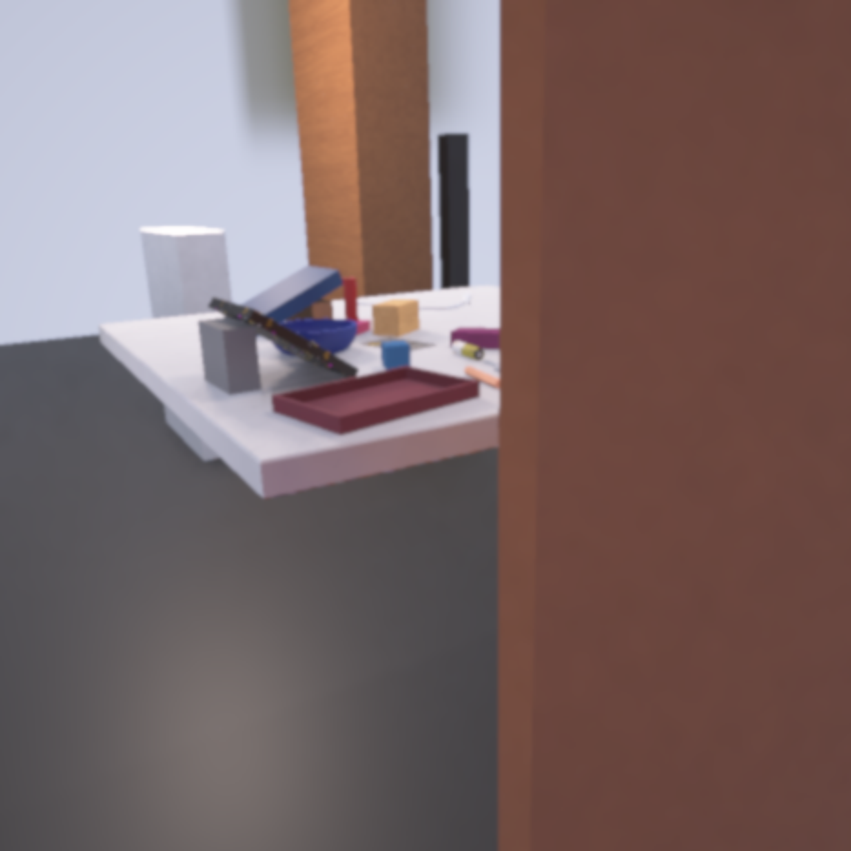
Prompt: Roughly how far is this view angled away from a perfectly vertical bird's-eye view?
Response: 73°

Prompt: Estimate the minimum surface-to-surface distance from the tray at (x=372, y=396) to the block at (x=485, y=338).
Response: 17.0 centimetres

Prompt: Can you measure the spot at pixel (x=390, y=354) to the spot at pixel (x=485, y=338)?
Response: 14.7 centimetres

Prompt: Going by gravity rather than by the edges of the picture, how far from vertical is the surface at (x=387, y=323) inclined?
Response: 0°

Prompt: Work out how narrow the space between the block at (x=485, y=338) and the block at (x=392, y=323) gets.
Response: 9.3 centimetres

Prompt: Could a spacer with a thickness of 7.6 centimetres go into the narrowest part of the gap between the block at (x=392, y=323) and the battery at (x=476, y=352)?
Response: yes

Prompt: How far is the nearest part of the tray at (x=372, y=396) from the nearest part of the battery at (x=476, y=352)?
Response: 10.7 centimetres

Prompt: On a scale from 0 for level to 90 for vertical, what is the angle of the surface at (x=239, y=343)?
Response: 90°

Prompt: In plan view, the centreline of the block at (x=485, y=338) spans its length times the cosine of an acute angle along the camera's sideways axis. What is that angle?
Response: 22°

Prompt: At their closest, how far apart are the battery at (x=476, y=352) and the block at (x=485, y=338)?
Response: 2.6 centimetres

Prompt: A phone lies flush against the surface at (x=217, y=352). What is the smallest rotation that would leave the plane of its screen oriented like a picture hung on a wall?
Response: 1°

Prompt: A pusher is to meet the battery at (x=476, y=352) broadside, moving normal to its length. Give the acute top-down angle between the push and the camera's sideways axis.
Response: 27°

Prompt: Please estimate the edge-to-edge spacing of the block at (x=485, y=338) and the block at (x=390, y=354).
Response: 10.0 centimetres

